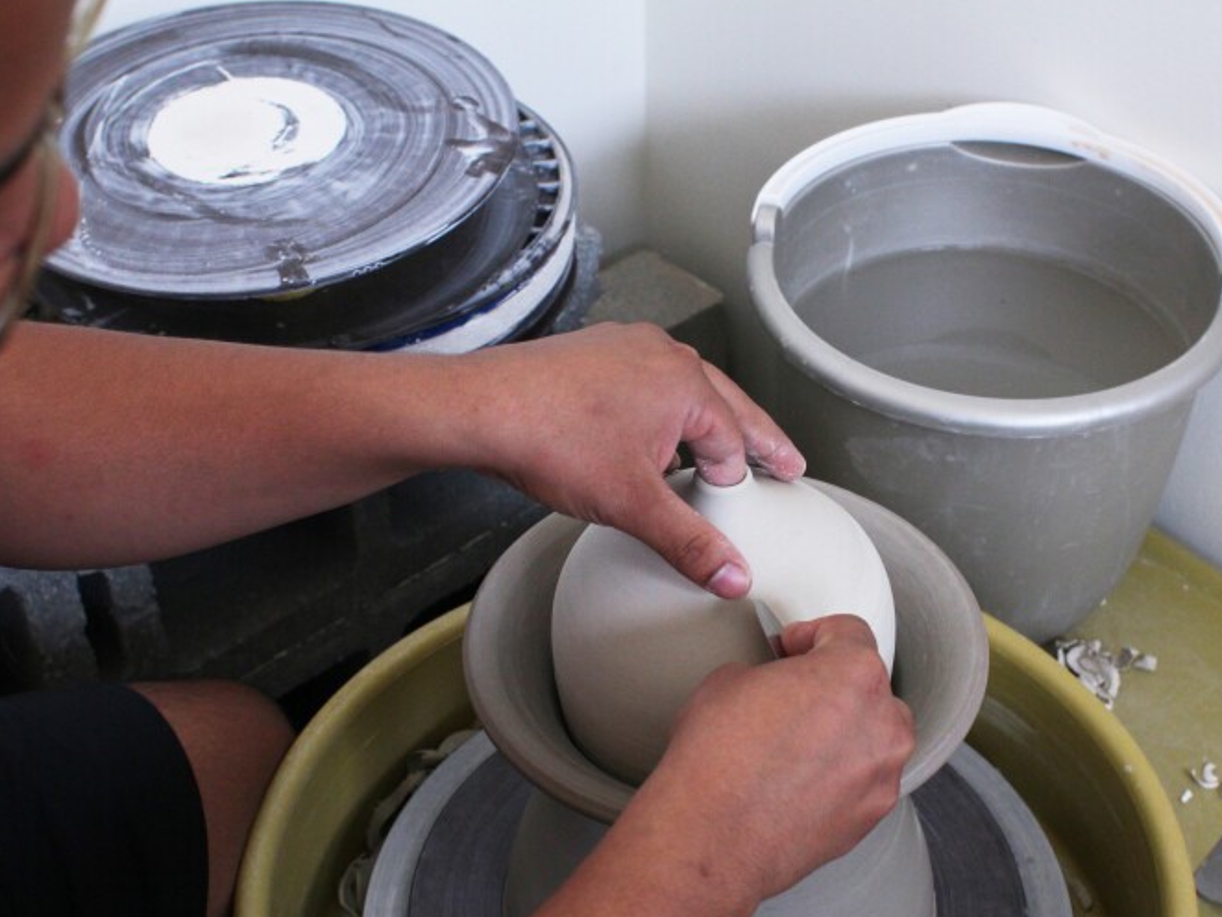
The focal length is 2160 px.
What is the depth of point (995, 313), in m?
1.371
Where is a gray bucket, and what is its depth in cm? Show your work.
Pixel: (997, 337)
Opposite edges: (871, 126), (1130, 559)
Apparent size = sqrt((1130 - 871)**2 + (559 - 126)**2) = 505 px
Real size ~ 30.4 cm
Depth = focal length * real size / apparent size = 2160 * 30.4 / 505 = 130.0 cm
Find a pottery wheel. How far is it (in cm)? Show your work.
Pixel: (276, 146)
Opposite edges: (80, 176), (516, 113)
Apparent size = sqrt((516 - 80)**2 + (176 - 113)**2) = 441 px
Real size ~ 25.0 cm
Depth = focal length * real size / apparent size = 2160 * 25.0 / 441 = 122.4 cm
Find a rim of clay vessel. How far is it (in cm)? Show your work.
Pixel: (599, 794)
Opposite edges: (466, 675), (984, 635)
Apparent size = sqrt((984 - 466)**2 + (675 - 635)**2) = 520 px
Real size ~ 24.8 cm
Depth = focal length * real size / apparent size = 2160 * 24.8 / 520 = 103.0 cm
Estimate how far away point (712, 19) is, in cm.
149.5
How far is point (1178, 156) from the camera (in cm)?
127.7
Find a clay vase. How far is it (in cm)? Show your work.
Pixel: (694, 627)
Opposite edges: (561, 690), (856, 524)
Apparent size = sqrt((856 - 561)**2 + (690 - 524)**2) = 338 px
Real size ~ 15.6 cm
Depth = focal length * real size / apparent size = 2160 * 15.6 / 338 = 99.7 cm
